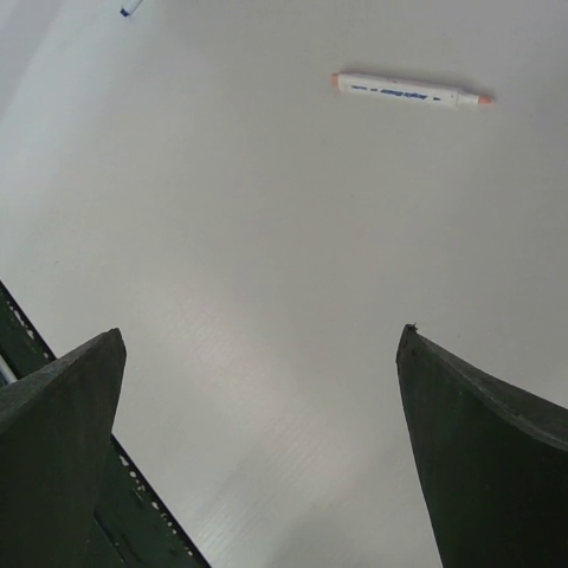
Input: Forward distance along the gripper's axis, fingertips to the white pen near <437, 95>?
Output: around 23.7 centimeters
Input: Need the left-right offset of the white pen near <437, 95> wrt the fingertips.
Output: right: 11.9 centimeters
